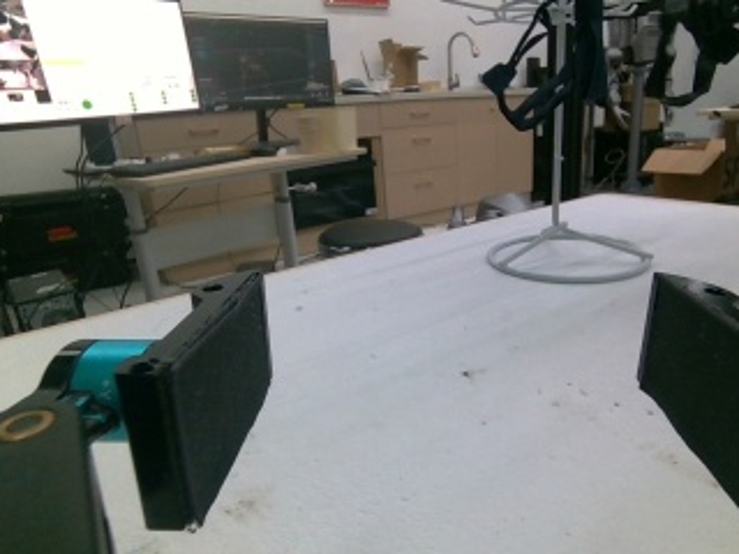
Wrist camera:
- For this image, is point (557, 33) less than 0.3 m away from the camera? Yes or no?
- no
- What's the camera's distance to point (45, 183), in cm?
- Roughly 268.4 cm.
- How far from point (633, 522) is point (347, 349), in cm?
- It's about 18.0 cm.
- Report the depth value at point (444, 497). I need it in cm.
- The camera is 18.3 cm from point (444, 497).
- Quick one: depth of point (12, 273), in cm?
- That's 241.1 cm.
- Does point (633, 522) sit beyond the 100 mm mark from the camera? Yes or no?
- yes
